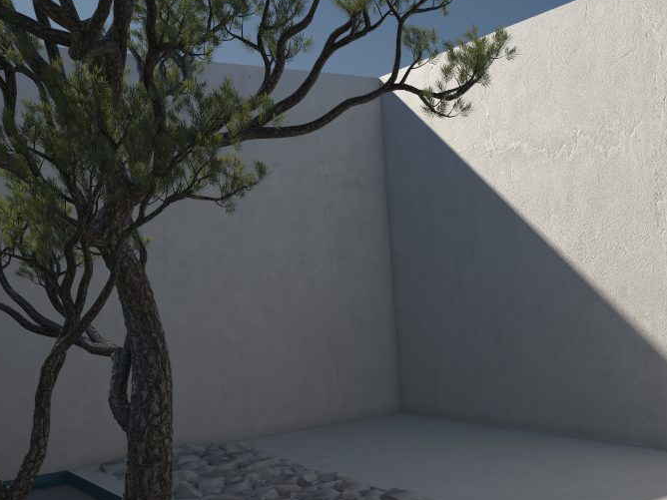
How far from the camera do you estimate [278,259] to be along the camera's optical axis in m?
6.74

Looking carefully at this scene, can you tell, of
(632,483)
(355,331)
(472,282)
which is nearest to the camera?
(632,483)

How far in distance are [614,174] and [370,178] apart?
7.90 ft

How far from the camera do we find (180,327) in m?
6.30

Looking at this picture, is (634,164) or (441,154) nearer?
(634,164)

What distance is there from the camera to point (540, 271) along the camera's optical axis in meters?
5.82

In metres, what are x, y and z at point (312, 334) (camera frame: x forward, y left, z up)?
(6.85, 0.17, -0.66)

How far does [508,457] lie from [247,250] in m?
2.56

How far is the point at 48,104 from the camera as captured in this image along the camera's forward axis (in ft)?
8.71

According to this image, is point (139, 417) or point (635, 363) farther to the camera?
point (635, 363)

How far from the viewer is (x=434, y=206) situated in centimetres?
677

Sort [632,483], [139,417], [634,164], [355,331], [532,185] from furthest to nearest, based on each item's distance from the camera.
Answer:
[355,331] → [532,185] → [634,164] → [632,483] → [139,417]

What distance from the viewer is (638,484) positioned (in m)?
4.23

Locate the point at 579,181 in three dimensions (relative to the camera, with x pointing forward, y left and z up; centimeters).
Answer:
(552, -155, 44)

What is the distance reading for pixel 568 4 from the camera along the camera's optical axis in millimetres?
5565

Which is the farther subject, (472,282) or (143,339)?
(472,282)

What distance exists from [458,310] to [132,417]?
12.6 ft

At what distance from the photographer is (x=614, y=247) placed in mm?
5285

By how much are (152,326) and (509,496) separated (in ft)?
6.70

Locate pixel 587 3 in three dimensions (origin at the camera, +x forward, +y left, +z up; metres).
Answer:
(5.43, -1.56, 1.51)

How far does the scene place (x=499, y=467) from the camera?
191 inches

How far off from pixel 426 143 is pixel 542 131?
1234 millimetres

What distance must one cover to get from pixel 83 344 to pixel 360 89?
4.35 metres
